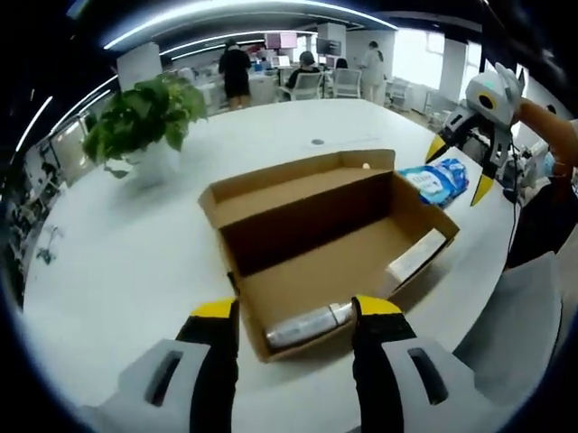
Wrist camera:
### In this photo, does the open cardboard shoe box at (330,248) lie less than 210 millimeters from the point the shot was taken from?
No

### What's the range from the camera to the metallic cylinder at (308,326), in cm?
Roughly 18.3 centimeters

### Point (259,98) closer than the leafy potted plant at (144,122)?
No

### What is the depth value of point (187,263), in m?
Roughly 0.269 meters

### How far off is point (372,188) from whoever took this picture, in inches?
Roughly 11.5 inches

